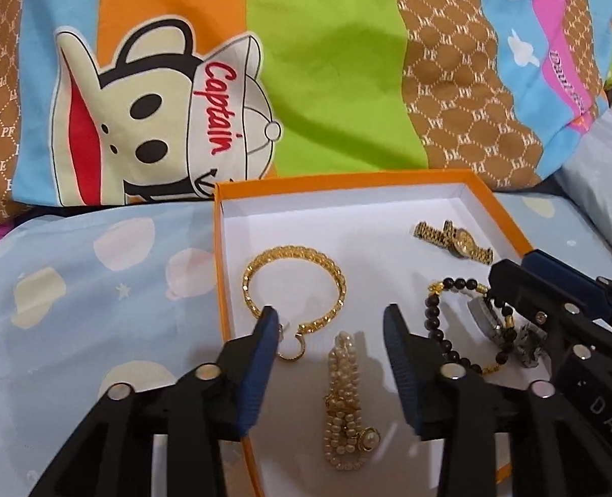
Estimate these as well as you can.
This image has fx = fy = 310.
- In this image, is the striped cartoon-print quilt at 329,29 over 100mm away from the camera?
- Yes.
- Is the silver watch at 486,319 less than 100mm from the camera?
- No.
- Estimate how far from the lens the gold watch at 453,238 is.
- 205mm.
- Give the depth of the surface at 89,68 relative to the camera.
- 164mm.
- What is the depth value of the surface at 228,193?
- 196mm.
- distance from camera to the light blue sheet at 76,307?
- 152mm.
